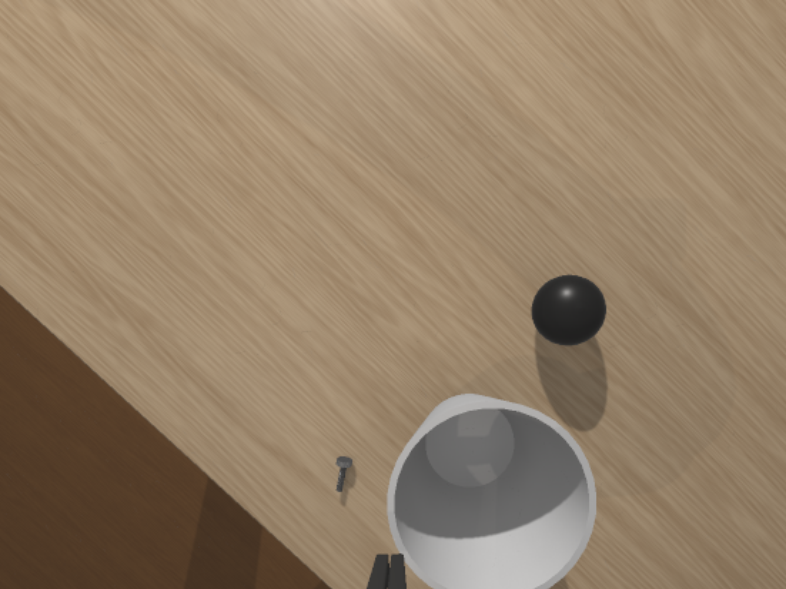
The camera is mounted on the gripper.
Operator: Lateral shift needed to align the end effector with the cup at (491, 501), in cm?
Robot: The horizontal offset in the image from the tool tip to the cup at (491, 501) is 5 cm right.
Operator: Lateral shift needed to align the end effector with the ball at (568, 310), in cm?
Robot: The horizontal offset in the image from the tool tip to the ball at (568, 310) is 9 cm right.
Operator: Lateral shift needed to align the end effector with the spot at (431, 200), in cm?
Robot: The horizontal offset in the image from the tool tip to the spot at (431, 200) is 2 cm right.
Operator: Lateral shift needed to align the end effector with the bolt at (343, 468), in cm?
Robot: The horizontal offset in the image from the tool tip to the bolt at (343, 468) is 3 cm left.
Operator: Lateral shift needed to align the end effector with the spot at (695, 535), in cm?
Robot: The horizontal offset in the image from the tool tip to the spot at (695, 535) is 19 cm right.
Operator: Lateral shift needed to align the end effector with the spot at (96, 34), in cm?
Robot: The horizontal offset in the image from the tool tip to the spot at (96, 34) is 18 cm left.
